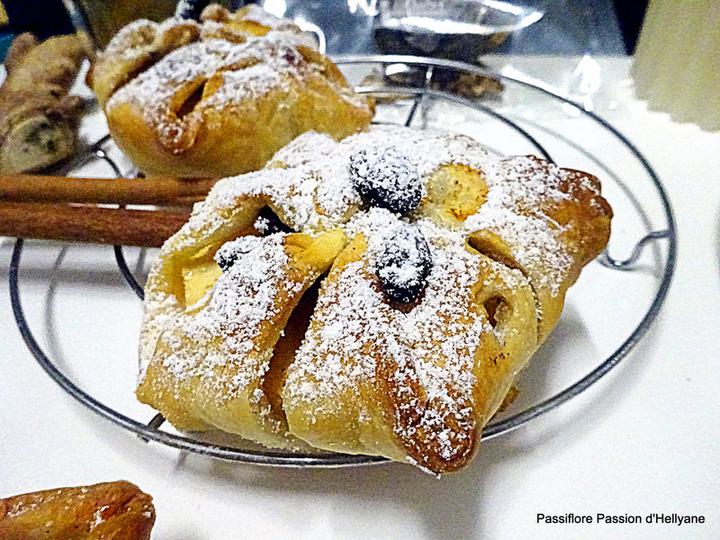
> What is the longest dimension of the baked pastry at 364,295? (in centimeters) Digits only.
11.0
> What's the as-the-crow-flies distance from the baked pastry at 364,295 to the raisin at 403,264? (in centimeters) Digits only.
1.1
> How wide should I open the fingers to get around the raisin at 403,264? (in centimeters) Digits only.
1.2
